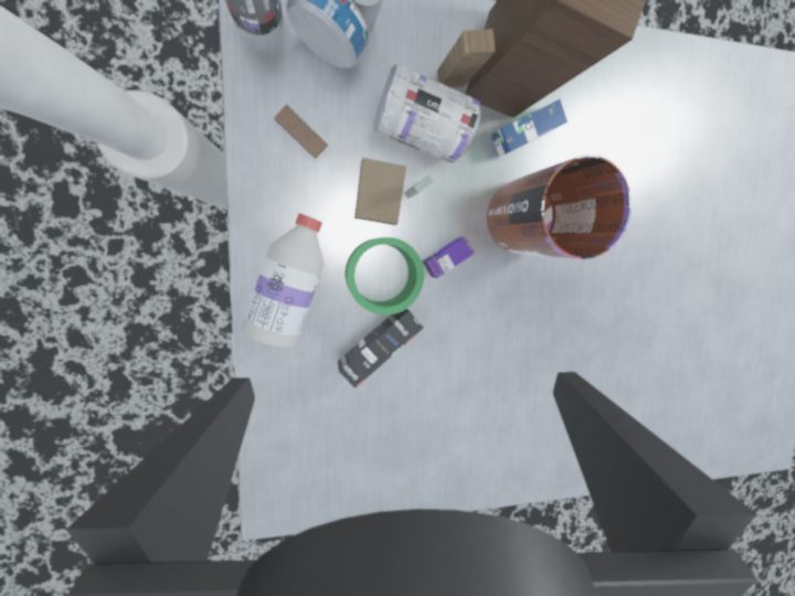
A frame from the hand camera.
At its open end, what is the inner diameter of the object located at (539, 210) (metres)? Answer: 0.103
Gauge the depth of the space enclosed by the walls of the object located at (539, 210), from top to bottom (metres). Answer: 0.133
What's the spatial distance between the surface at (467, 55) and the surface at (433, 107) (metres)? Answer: 0.061
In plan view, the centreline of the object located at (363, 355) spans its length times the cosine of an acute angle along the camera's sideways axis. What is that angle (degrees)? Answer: 40
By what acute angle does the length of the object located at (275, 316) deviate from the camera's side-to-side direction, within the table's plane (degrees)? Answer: 69
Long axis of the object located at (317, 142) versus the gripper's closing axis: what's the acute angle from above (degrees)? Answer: 44
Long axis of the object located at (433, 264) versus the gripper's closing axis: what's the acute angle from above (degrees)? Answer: 31
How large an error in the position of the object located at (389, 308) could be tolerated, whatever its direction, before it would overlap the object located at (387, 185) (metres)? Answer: 0.017
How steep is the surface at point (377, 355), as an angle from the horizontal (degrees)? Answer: 0
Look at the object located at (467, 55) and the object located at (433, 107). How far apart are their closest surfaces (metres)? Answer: 0.015
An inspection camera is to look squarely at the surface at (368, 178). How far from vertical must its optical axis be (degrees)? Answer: 0
